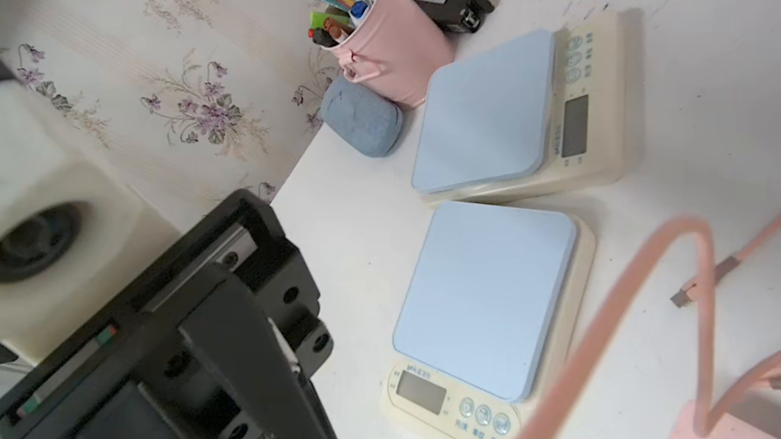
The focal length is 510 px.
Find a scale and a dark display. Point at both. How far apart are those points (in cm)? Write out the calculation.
Scale: pixel (526, 106), depth ≈ 40.5 cm
Dark display: pixel (577, 109), depth ≈ 38.8 cm
Gap in the image plane ≈ 3.3 cm
Depth gap = 40.5 − 38.8 = 1.7 cm
Straight-line distance = √(gap in the image plane² + depth gap²) = √(3.3² + 1.7²) = 3.7 cm
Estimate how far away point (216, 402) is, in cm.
13.1
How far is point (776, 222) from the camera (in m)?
0.282
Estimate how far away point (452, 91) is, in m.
0.474
